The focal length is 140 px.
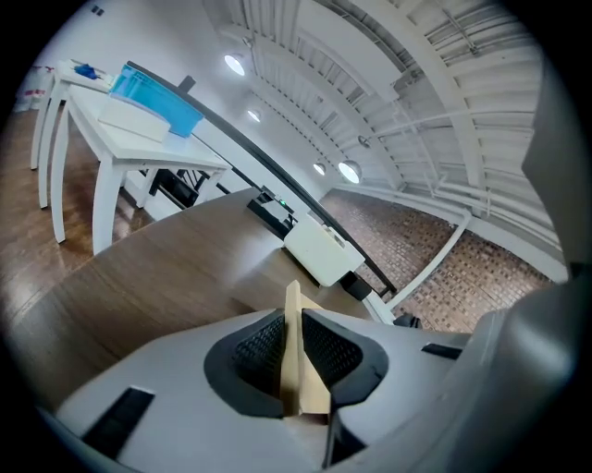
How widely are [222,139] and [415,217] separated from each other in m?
6.928

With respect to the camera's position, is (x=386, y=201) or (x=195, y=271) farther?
(x=386, y=201)

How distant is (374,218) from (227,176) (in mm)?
5475

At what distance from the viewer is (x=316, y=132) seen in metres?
4.065

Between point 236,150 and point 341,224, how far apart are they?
5.071 metres

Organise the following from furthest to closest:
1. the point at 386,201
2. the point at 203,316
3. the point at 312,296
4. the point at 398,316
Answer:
1. the point at 386,201
2. the point at 398,316
3. the point at 312,296
4. the point at 203,316

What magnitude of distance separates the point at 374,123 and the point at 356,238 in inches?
103.69

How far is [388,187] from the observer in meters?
3.510

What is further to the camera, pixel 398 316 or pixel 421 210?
pixel 421 210

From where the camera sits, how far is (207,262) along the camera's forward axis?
0.185 meters

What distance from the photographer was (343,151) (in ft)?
13.989

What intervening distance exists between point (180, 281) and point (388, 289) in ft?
7.721

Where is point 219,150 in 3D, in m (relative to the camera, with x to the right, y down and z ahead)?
(-3.123, -3.521, 4.912)

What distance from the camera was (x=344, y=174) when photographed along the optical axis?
2771 mm

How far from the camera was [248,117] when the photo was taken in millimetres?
4652

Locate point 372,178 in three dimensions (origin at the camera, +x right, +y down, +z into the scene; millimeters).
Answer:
(2618, -1875, 4179)

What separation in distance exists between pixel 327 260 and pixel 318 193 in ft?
21.349

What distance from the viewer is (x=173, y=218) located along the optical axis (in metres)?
0.185

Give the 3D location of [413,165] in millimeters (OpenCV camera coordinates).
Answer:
(2481, -1438, 2236)

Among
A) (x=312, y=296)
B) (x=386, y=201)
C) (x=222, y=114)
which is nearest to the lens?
(x=312, y=296)

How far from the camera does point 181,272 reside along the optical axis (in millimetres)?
140

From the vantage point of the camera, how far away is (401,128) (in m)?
1.574

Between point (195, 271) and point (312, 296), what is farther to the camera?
point (312, 296)
